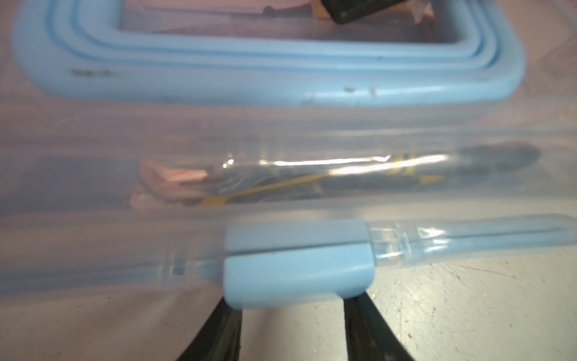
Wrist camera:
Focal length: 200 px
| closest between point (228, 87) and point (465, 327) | Point (228, 87). |
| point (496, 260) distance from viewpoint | 6.1in. |
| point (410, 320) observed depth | 5.3in. |
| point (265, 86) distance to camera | 2.4in. |
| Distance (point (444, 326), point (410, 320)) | 0.9in. |
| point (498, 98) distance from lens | 2.6in. |
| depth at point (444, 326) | 5.3in. |
